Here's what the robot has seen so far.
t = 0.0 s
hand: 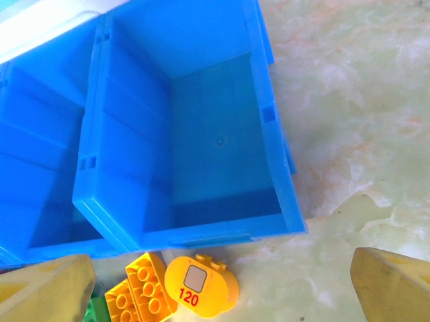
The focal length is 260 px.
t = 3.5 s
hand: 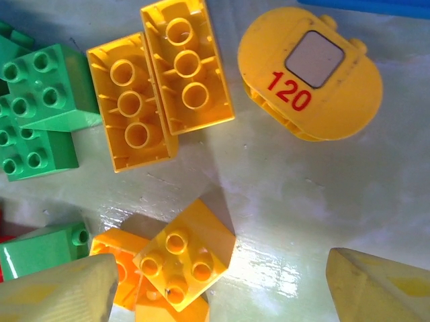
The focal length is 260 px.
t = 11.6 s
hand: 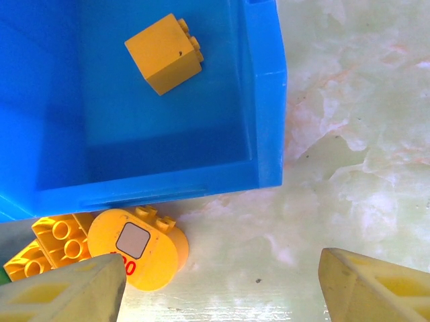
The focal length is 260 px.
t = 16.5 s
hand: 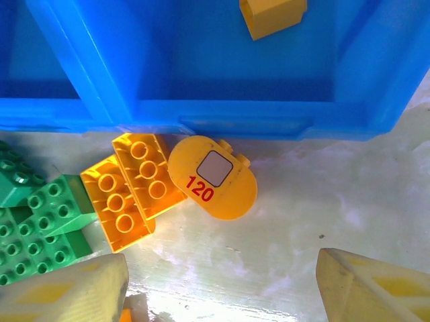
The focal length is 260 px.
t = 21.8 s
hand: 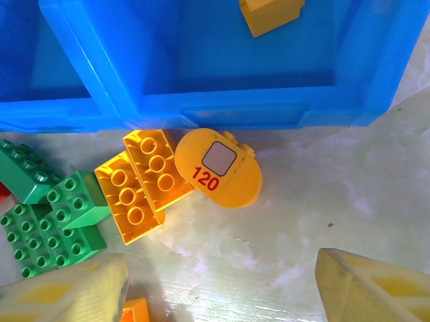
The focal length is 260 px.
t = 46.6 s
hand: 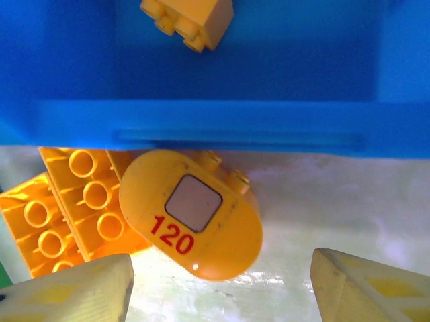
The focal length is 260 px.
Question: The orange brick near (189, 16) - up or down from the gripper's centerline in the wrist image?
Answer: up

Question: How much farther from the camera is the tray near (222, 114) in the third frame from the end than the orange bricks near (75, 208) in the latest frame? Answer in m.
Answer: 0.024

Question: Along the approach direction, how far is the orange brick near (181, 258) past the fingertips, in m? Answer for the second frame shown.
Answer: 0.016

